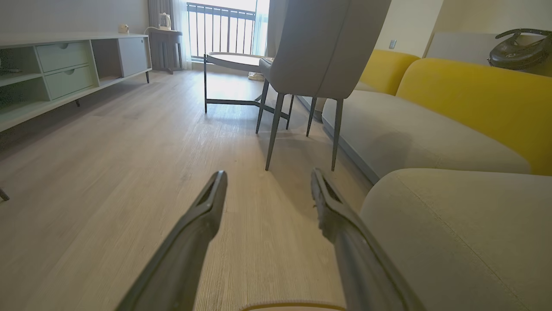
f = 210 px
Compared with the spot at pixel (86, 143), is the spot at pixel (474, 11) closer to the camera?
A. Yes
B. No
B.
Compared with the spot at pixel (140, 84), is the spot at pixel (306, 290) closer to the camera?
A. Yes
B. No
A.
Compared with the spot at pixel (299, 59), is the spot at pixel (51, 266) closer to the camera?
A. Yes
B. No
A.
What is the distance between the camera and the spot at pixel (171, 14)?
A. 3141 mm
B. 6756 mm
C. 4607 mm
A.
